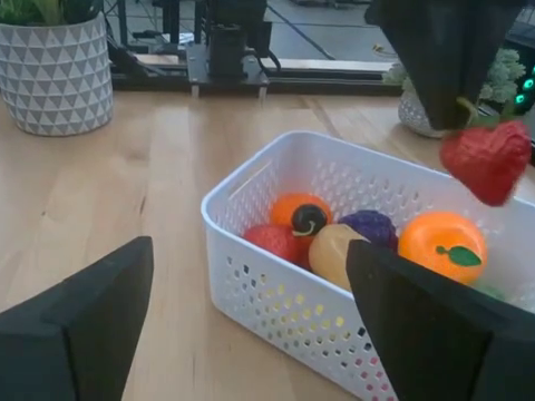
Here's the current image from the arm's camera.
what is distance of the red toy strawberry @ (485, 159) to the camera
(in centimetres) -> Roughly 14.9 centimetres.
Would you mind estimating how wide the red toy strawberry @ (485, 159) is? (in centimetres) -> Roughly 3.0 centimetres.
